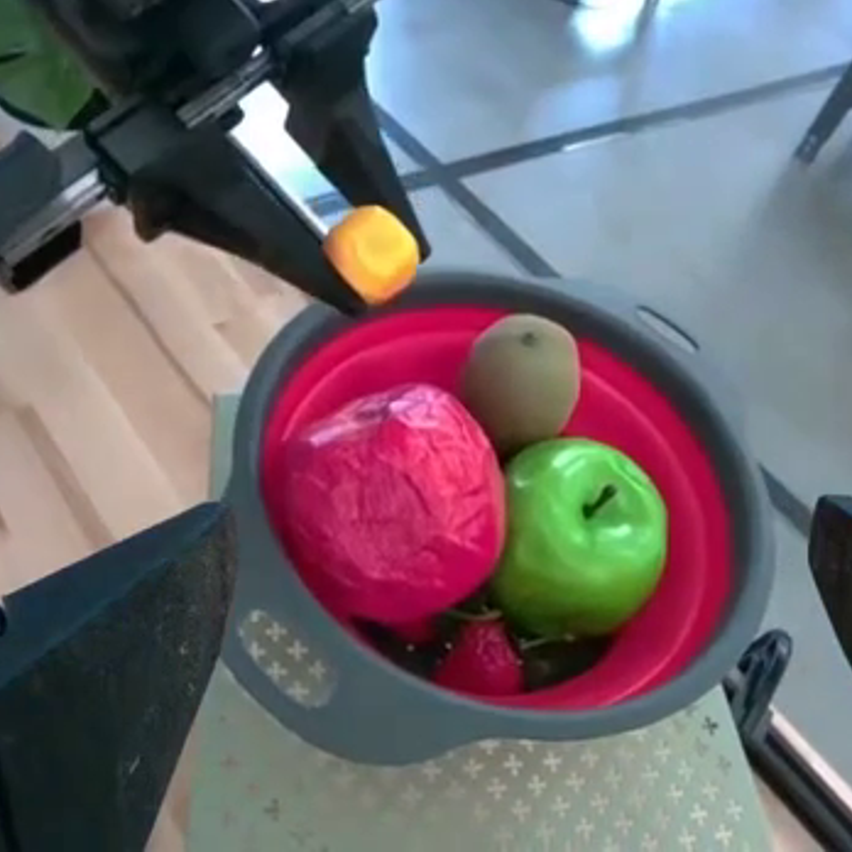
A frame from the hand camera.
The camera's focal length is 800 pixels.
Prompt: How far should the end effector advance along its axis to be level with the green apple at [576, 581]?
Response: 146mm

Prompt: I'd like to know the vertical offset, gripper frame, from my fingers' line to the green apple at [576, 581].
Response: down by 101mm

Prompt: What's the approach-axis offset to the red bowl at [402, 348] from the fingertips?
Response: 236mm

Prompt: What is the lateral distance, with direction, from the gripper tips to the green apple at [576, 581]?
Response: right by 26mm

Prompt: Along the tool's pointing axis, how far past the tip is the kiwi at [520, 375]?
Response: 197mm

